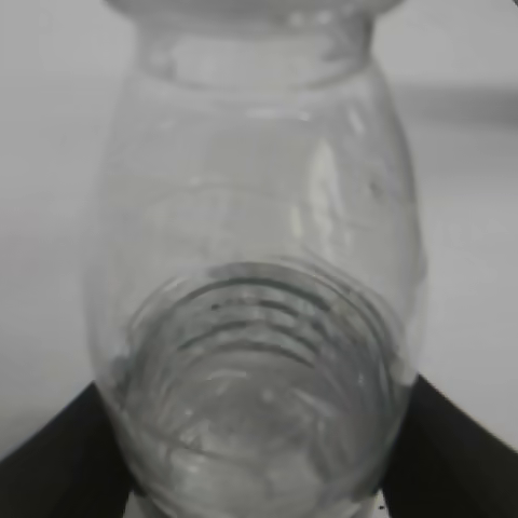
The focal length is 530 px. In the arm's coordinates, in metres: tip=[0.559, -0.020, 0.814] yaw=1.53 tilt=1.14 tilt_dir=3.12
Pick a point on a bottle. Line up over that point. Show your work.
Bottle: at (257, 261)
Spot straight below the gripper: (261, 501)
Gap right in the image ≈ -0.001 m
Gap up in the image ≈ 0.106 m
Image right, in the arm's axes = (cos(yaw), sin(yaw)) = (cos(1.53), sin(1.53)) = (0.041, 0.999)
Image up, in the arm's axes = (-sin(yaw), cos(yaw)) = (-0.999, 0.041)
Move = gap right × image right + gap up × image up = -0.001 × (0.041, 0.999) + 0.106 × (-0.999, 0.041) = (-0.106, 0.003) m
Target = tip + move = (0.559, -0.020) + (-0.106, 0.003) = (0.453, -0.017) m
Distance to move = √((-0.106)² + 0.003²) = 0.106 m
Lined up already (within 0.02 m)? 0.106 ≥ 0.02, so no
